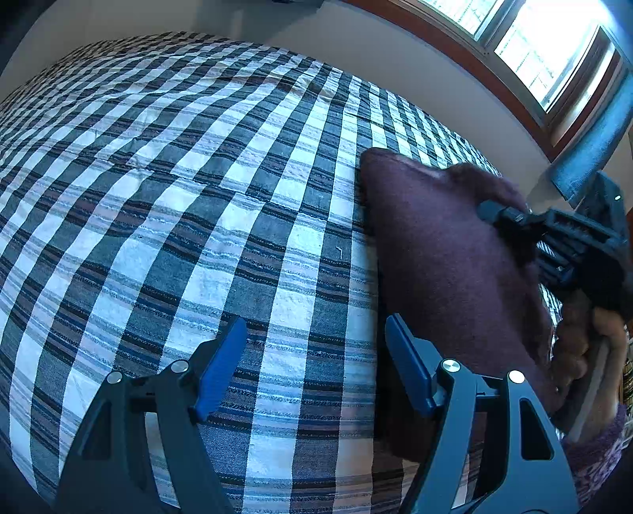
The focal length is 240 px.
From the camera, how far is the checked bedspread at (198, 198)? (in millimeters)
151

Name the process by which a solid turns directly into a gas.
The process is called sublimation.

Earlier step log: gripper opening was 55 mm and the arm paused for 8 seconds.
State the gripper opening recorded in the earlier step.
55 mm.

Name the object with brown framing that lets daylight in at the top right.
It is a window.

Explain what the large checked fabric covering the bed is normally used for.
It is normally used to cover a bed and keep a sleeper warm or the mattress clean.

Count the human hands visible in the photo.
One hand.

How far is the dark maroon fleece garment at (447, 253) from where the picture was taken? (in millimeters)
147

If you measured straight from the dark maroon fleece garment at (447, 253) to the spot at (456, 336) with a ruler, what would you get? (in millimeters)
58

